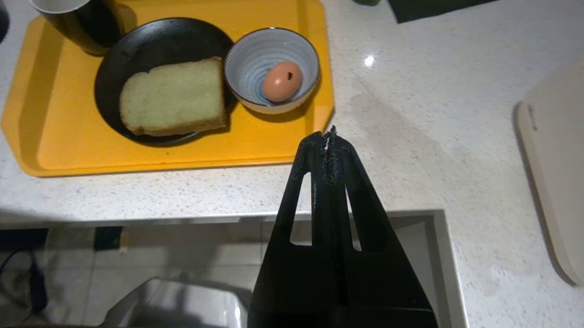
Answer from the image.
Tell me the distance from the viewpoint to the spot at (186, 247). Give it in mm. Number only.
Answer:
1284
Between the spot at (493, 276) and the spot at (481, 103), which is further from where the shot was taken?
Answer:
spot at (481, 103)
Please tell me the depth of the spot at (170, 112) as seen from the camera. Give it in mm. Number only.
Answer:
438
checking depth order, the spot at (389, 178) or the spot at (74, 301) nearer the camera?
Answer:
spot at (389, 178)
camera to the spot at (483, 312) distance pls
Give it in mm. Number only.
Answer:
381
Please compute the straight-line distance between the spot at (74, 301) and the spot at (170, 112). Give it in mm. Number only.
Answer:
1152
